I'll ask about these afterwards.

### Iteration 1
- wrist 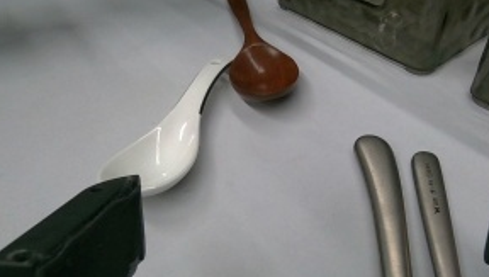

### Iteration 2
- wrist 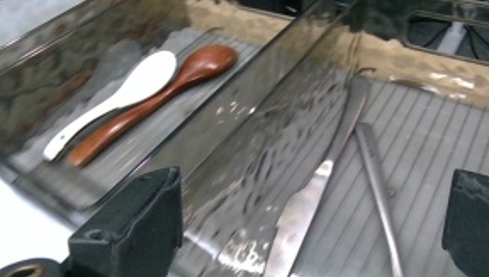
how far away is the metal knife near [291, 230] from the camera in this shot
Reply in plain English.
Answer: The depth is 226mm.
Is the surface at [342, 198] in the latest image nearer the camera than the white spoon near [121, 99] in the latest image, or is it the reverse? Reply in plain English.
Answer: The surface at [342, 198] in the latest image is closest.
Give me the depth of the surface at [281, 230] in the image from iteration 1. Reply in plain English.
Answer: It's 160mm away.
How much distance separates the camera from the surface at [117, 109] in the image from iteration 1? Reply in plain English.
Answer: 246mm or so.
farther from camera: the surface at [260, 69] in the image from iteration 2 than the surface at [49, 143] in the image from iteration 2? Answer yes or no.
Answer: no
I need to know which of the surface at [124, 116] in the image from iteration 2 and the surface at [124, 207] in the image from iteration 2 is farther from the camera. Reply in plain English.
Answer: The surface at [124, 116] in the image from iteration 2 is further.
